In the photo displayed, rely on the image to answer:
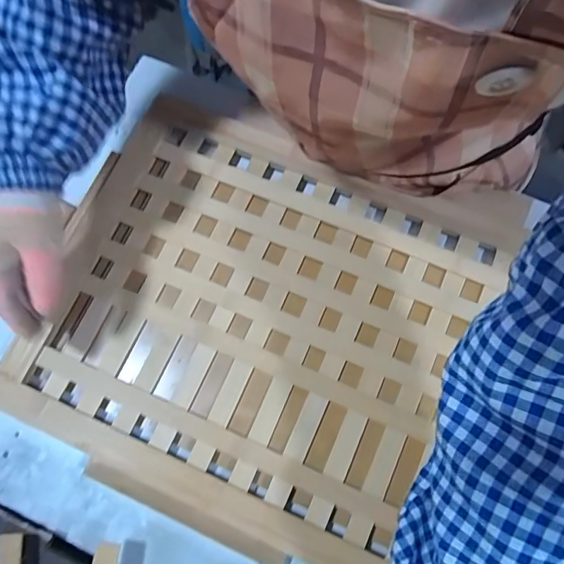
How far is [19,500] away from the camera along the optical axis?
0.415m

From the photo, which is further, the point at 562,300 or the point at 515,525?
the point at 515,525

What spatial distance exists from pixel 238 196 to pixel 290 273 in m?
0.111

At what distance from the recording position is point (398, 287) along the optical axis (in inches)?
18.01

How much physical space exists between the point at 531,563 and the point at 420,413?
196mm

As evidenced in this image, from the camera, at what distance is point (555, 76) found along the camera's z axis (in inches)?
7.62

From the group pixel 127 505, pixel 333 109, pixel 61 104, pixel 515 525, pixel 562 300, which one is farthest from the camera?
pixel 127 505

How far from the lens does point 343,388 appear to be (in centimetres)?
42.6

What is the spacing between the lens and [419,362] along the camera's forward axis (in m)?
0.431

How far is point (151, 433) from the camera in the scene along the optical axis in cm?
41.6

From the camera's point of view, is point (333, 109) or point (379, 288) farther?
point (379, 288)

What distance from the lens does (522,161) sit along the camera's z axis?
0.461 m

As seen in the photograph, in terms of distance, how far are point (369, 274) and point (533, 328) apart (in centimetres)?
27.2

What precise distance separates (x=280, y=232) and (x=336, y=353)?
0.148m

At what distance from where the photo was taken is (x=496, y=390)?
226mm

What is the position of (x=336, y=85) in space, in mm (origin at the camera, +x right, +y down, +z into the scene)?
(32, -114, 266)

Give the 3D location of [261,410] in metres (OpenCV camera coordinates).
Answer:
(-0.020, 0.130, 0.420)

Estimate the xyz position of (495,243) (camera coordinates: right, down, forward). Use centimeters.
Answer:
(22.7, -3.9, 46.3)

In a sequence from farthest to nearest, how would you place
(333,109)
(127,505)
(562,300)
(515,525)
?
(127,505) → (333,109) → (515,525) → (562,300)

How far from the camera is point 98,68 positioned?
42.4 centimetres

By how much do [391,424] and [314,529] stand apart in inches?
4.90

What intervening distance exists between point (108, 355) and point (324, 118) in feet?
1.037

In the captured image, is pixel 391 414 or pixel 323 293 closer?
pixel 391 414
